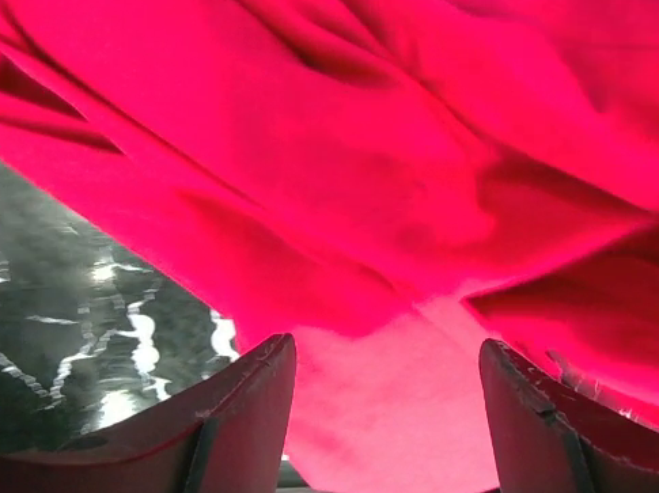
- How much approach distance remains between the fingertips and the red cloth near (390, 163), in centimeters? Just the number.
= 7.2
